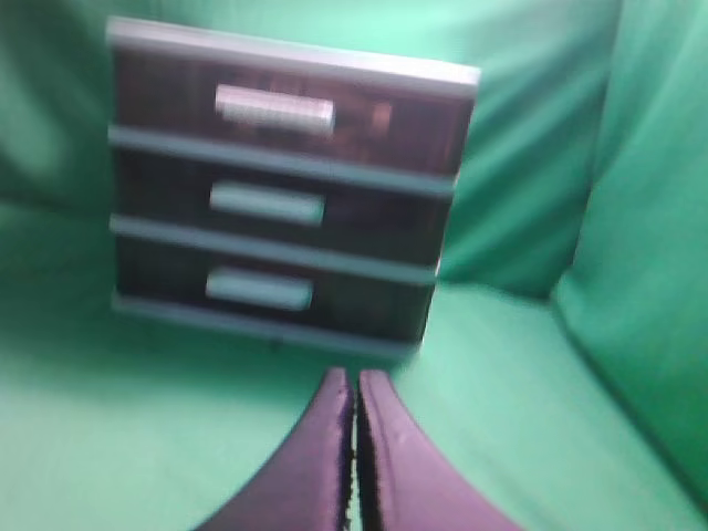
i need the depth for the drawer seen at (290, 111)
[A] 159 mm [B] 477 mm [C] 276 mm
Answer: B
what depth is point (487, 101) at
[A] 354 mm [B] 698 mm
Answer: B
How far away from the viewer does point (221, 48) sit?
[A] 466 mm [B] 890 mm
Answer: A
Point (285, 204) is how far from the camera?
[A] 506 mm [B] 815 mm [C] 314 mm
Answer: A
What depth does the camera see point (585, 479) at?
[A] 802 mm [B] 433 mm
Answer: B
Give an estimate of the distance between point (222, 135) and the drawer seen at (290, 111).
[A] 144 mm [B] 66 mm [C] 30 mm
Answer: B
Need depth of point (222, 135) from the camera.
[A] 488 mm [B] 103 mm [C] 173 mm [D] 291 mm
Answer: A
Can you tell how far point (267, 334) is from the camera?
[A] 340 mm [B] 558 mm
Answer: B
